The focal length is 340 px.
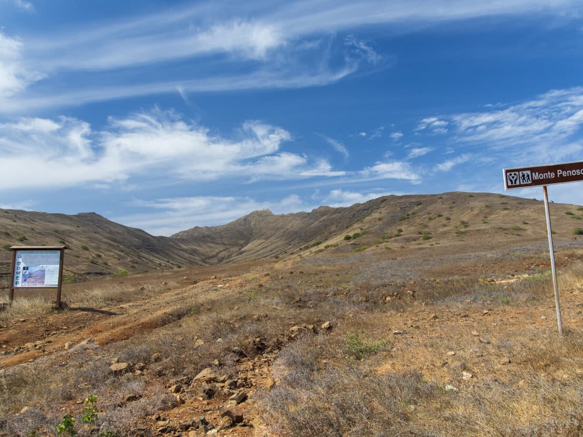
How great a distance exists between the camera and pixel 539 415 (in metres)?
3.02

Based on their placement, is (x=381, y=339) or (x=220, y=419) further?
(x=381, y=339)

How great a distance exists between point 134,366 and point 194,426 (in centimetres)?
291

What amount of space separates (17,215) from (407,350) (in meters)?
80.9

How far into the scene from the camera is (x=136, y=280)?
24.8 meters

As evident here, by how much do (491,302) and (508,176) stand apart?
14.5 ft

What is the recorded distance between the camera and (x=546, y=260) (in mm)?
16485

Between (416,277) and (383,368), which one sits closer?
(383,368)

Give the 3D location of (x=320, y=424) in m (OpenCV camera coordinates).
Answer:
(0.30, 2.13, 3.53)

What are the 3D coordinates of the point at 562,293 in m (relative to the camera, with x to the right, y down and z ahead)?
(7.39, 2.06, 9.25)

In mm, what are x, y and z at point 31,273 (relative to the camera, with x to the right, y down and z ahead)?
(-9677, 2048, 12975)

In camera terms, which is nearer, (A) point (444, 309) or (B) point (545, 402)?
(B) point (545, 402)

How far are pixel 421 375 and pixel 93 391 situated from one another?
485cm

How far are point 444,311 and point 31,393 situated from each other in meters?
8.65

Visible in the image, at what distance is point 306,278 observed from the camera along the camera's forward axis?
1886 cm

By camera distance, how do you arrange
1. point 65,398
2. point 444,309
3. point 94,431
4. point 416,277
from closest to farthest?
point 94,431, point 65,398, point 444,309, point 416,277

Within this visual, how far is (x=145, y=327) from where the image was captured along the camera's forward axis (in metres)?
10.1

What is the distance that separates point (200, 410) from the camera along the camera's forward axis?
4.59 metres

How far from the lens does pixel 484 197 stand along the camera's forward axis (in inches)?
2406

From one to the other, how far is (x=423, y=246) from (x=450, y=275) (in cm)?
2002

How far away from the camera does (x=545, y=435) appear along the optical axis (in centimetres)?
269

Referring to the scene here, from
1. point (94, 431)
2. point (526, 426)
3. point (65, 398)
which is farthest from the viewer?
point (65, 398)

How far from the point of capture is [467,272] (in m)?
16.4
